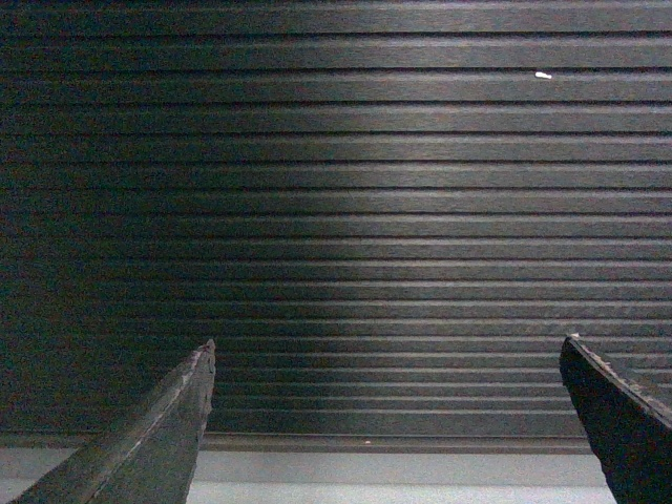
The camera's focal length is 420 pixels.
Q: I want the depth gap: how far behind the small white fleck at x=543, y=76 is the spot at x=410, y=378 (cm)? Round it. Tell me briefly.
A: Roughly 16 centimeters.
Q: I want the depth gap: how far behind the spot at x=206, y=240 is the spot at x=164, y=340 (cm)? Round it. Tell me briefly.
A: Roughly 6 centimeters.
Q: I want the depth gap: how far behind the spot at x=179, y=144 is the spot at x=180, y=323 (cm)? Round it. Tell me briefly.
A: Roughly 9 centimeters.
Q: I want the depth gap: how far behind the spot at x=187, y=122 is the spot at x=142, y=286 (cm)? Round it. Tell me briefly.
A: Roughly 8 centimeters.
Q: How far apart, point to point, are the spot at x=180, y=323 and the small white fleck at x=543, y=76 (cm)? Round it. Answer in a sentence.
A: I'd say 39 centimeters.
